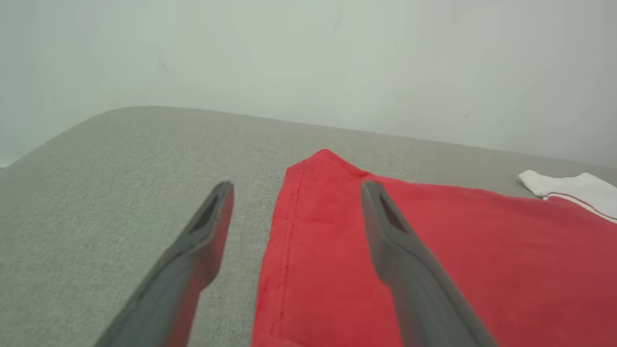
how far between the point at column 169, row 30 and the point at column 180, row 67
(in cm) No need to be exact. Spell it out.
Six centimetres.
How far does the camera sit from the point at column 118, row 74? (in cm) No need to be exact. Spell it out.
Fifty-nine centimetres.
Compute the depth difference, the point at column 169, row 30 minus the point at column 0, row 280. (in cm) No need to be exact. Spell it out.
Thirty-seven centimetres.
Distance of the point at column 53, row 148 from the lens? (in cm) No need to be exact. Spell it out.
Thirty-three centimetres.
